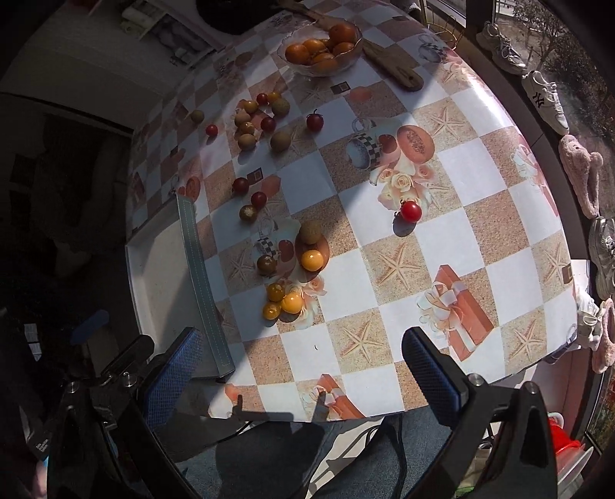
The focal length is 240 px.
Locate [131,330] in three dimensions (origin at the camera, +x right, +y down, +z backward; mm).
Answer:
(-1339, 539, -1449)

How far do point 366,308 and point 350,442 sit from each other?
90.0 centimetres

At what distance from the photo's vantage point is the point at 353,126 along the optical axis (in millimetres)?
251

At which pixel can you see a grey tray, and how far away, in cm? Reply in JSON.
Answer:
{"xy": [162, 269], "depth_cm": 38.8}

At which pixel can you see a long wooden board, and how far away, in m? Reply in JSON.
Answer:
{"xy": [396, 69], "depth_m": 0.216}

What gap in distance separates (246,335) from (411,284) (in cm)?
22.0

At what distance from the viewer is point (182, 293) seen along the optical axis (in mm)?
359

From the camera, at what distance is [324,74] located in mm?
253

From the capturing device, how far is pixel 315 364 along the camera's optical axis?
0.865ft

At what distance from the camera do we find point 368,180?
24.4 centimetres

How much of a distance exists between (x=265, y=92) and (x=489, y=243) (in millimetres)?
382

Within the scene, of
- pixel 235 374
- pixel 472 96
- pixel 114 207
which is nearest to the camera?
pixel 472 96

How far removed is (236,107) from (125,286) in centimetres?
177.8

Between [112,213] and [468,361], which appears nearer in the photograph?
[468,361]

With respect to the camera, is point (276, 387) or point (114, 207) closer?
point (276, 387)

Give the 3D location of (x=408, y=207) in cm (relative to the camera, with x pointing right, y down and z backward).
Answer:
(10.5, -5.4, -21.2)

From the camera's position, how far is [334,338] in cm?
25.6

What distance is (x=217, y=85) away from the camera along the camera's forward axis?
0.36m

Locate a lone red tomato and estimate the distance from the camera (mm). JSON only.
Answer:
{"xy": [410, 211], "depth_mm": 211}

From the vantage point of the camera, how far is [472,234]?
0.20 m
